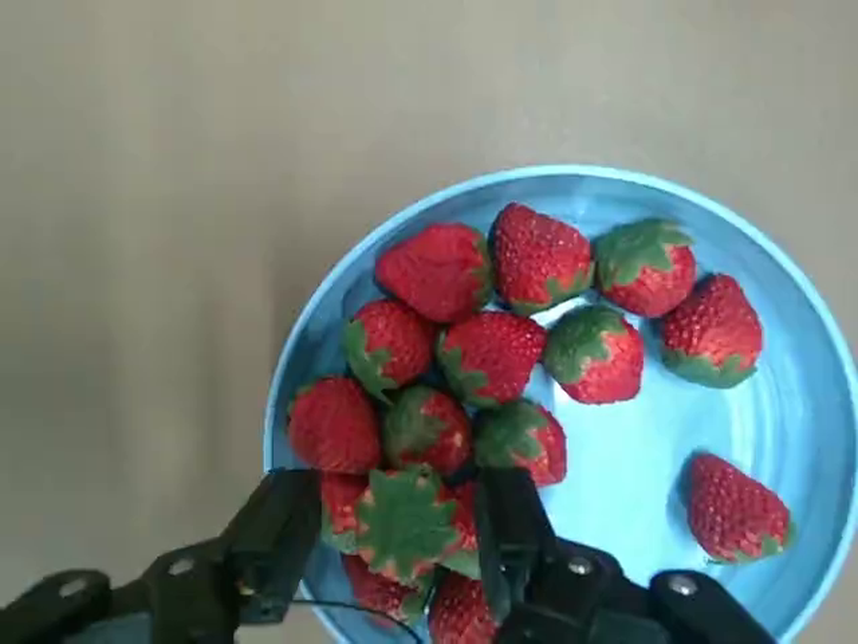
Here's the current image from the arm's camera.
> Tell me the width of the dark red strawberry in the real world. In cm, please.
3.2 centimetres
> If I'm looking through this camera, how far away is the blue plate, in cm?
17.7 centimetres
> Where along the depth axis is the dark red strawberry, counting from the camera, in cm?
16.4 centimetres
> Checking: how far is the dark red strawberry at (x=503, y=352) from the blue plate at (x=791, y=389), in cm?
10.3 centimetres
